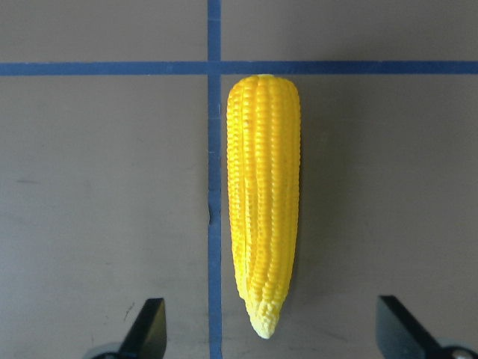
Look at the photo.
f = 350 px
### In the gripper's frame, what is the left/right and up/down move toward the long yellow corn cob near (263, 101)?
Right by 0.2 centimetres and up by 10.2 centimetres.

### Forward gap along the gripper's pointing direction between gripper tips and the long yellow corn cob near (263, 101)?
Approximately 7.2 centimetres.

